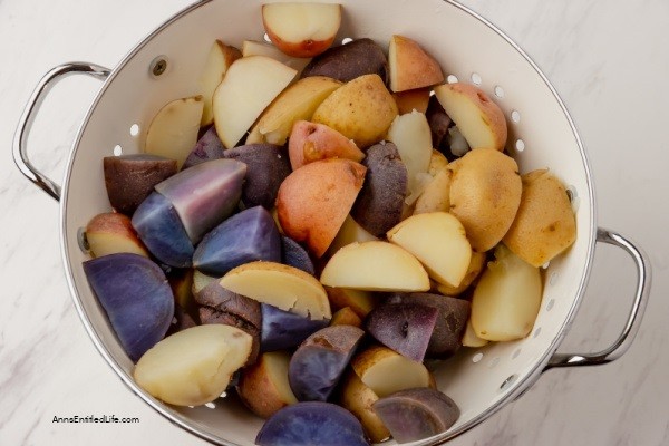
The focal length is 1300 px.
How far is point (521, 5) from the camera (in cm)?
81.0
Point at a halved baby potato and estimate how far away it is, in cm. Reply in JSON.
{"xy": [375, 269], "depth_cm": 66.5}
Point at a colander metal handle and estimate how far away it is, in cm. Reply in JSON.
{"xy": [633, 312], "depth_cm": 64.0}
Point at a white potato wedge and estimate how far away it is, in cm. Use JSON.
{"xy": [193, 364], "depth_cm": 63.7}
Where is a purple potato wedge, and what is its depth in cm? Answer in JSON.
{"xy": [133, 299], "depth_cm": 66.6}
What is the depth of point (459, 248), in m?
0.659
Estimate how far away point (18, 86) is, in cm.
80.2
